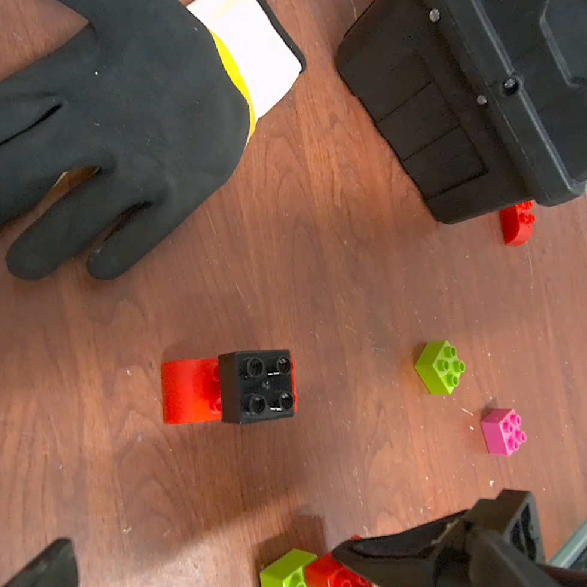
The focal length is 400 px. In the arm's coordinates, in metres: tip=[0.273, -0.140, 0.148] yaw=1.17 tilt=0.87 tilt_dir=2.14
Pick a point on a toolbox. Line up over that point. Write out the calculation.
Toolbox: pixel (520, 74)
Spot straight below the gripper: (129, 475)
Offset right in the image ≈ 0.209 m
Offset up in the image ≈ 0.239 m
Image right, in the arm's axes = (cos(yaw), sin(yaw)) = (cos(1.17), sin(1.17)) = (0.390, 0.921)
Image up, in the arm's axes = (-sin(yaw), cos(yaw)) = (-0.921, 0.390)
Move = offset right × image right + offset up × image up = 0.209 × (0.390, 0.921) + 0.239 × (-0.921, 0.390) = (-0.139, 0.286) m
Goal = tip + move = (0.273, -0.140) + (-0.139, 0.286) = (0.134, 0.146) m
Length of the move = √((-0.139)² + 0.286²) = 0.318 m
Lined up before the move (within 0.02 m)? 0.318 ≥ 0.02, so no
